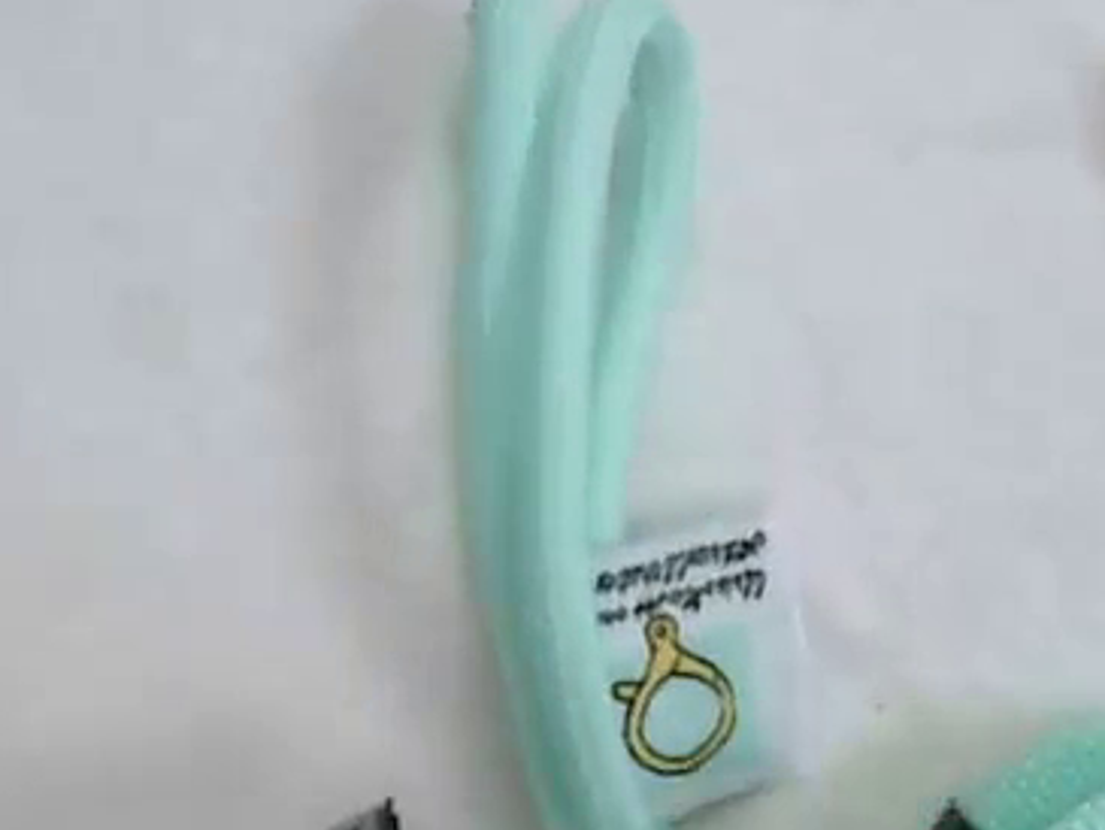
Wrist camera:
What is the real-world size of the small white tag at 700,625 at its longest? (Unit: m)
It's about 0.030 meters long.
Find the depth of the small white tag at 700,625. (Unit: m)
Estimated at 0.146 meters.
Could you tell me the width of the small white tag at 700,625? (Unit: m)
Close to 0.021 meters.
